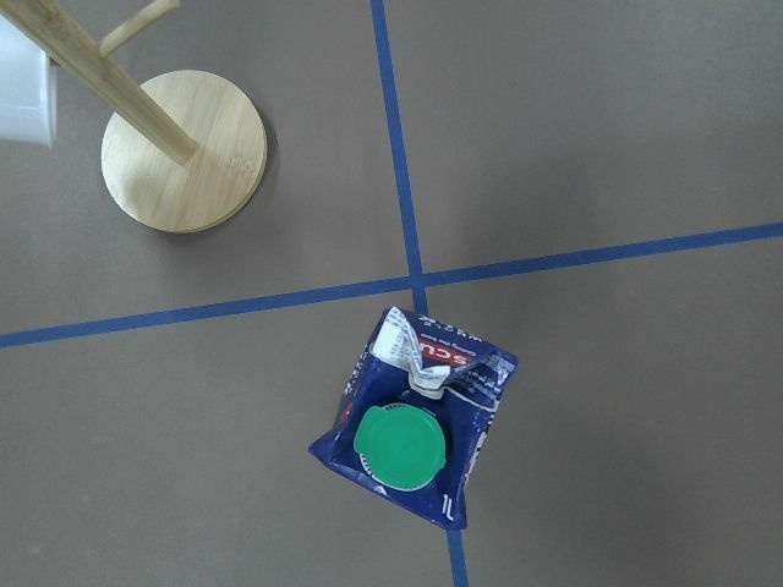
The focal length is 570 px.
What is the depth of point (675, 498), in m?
0.395
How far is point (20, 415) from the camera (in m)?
0.428
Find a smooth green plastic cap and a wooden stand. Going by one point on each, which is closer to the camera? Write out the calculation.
Smooth green plastic cap: pixel (400, 440), depth ≈ 21.7 cm
Wooden stand: pixel (186, 174), depth ≈ 43.0 cm
Compare the depths: 21.7 < 43.0
Answer: smooth green plastic cap
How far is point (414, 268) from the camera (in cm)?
42.5
